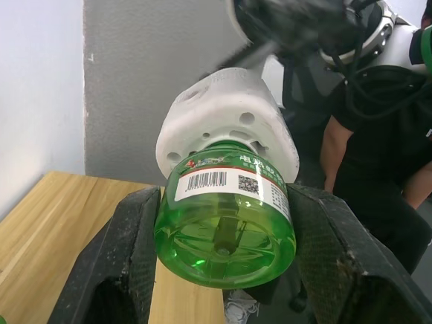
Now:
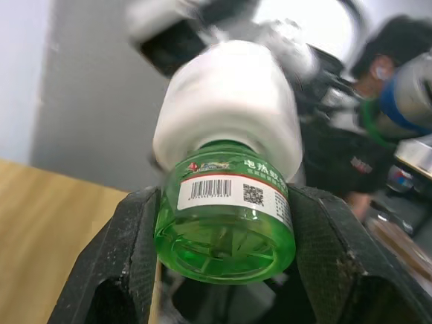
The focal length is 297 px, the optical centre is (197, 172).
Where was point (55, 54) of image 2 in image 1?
[93, 65]
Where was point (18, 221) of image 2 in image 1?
[81, 227]
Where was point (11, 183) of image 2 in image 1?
[70, 193]
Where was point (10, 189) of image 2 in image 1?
[70, 198]
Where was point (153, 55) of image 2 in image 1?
moved
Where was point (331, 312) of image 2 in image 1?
on the gripper
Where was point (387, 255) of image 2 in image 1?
on the gripper
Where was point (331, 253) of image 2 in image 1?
on the gripper
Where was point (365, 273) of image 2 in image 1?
on the gripper
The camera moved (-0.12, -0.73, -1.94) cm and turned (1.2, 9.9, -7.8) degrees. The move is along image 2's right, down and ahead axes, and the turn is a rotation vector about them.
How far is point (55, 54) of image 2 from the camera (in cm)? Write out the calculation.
Match in image 1: (93, 65)
Lens distortion: small
With the camera's turn undone = (93, 65) rotated by (-1.2, -9.9, 7.8) degrees = (49, 47)
Shift in y = 47 - 54 = -7 px, too small to triangulate
Depth by eye: about 64.7 cm
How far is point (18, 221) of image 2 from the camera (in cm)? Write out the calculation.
Match in image 1: (81, 227)
Lens distortion: small
With the camera's turn undone = (81, 227) rotated by (-1.2, -9.9, 7.8) degrees = (9, 217)
Shift in x = 9 - 18 = -9 px, too small to triangulate
Depth by eye: about 42.6 cm
